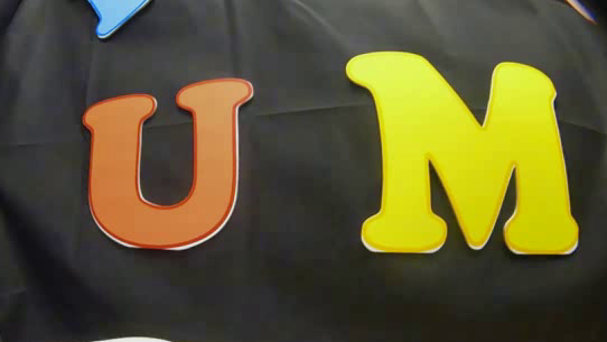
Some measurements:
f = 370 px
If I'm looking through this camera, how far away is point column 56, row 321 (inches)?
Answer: Depth: 19.2 inches.
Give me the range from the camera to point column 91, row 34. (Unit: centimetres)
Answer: Roughly 62.5 centimetres from the viewpoint.
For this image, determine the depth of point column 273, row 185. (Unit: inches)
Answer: 19.1 inches.
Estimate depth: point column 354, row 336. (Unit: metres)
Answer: Depth: 0.437 metres.
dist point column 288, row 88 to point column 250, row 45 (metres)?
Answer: ~0.115 metres
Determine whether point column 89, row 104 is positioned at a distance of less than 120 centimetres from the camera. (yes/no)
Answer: yes
